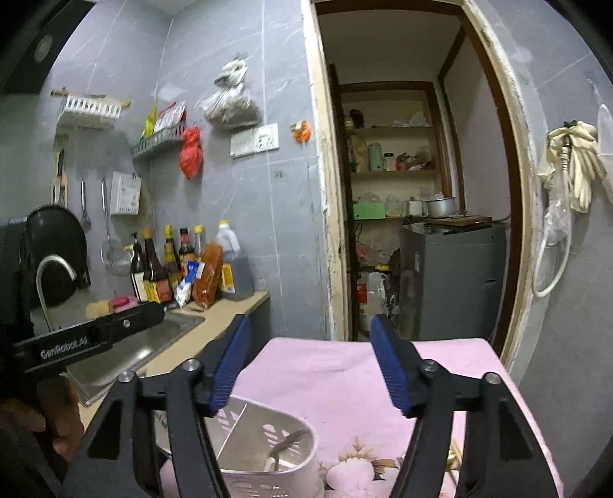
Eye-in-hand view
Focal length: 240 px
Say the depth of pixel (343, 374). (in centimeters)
35.1 cm

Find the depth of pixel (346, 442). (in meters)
0.221 m

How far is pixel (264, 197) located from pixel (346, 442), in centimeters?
67.9 cm

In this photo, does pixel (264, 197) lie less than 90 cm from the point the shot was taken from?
yep

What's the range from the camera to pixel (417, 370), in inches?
3.0 in

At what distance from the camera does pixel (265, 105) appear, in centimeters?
64.9 cm

